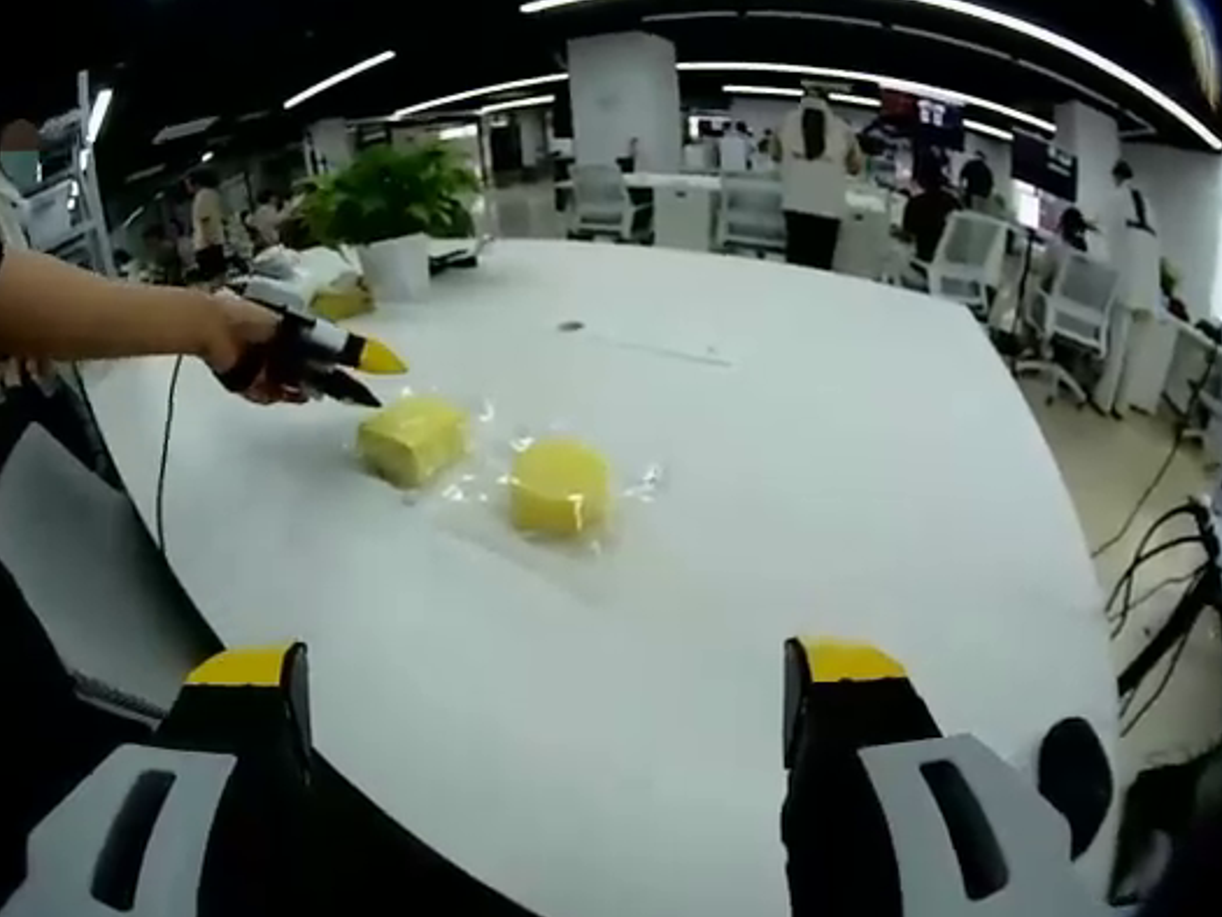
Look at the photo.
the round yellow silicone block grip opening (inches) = 2.9
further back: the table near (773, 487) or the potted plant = potted plant
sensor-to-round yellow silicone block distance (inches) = 13.7
